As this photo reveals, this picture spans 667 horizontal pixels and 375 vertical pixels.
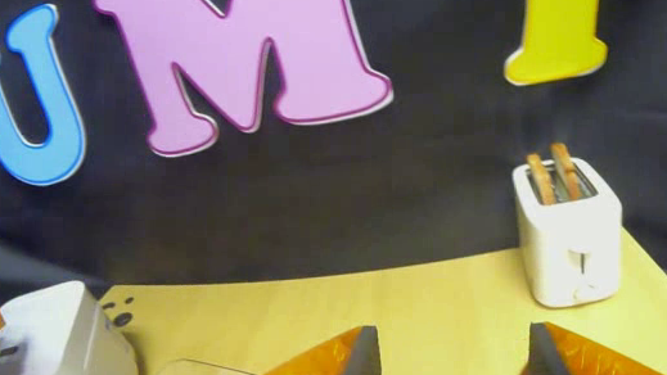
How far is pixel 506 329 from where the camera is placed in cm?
47.4

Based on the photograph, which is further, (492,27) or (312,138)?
(312,138)

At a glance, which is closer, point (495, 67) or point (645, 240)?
point (495, 67)

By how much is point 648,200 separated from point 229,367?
0.728m

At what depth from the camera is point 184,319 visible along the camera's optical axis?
0.704 meters

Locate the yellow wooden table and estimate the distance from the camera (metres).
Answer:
(332, 312), 0.624 metres

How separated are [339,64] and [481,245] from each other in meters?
0.406

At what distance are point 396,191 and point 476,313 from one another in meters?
0.230

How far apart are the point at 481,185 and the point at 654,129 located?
29.5cm

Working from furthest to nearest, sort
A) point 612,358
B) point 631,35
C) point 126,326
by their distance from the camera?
point 126,326
point 631,35
point 612,358

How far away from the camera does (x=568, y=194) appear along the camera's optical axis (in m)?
0.470

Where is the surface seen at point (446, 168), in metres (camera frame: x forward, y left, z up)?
(0.570, -0.160, 0.029)

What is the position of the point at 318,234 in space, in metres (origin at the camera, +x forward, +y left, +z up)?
(0.661, 0.026, -0.085)

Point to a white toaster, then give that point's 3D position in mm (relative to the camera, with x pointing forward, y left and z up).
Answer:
[568, 235], at (414, -264, -68)

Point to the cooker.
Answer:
[55, 362]

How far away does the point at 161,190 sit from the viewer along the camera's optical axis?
624 millimetres

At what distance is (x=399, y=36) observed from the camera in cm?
45.8

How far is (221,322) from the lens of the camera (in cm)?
67.0

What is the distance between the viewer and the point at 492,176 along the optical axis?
0.573 m

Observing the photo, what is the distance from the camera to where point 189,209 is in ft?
2.128
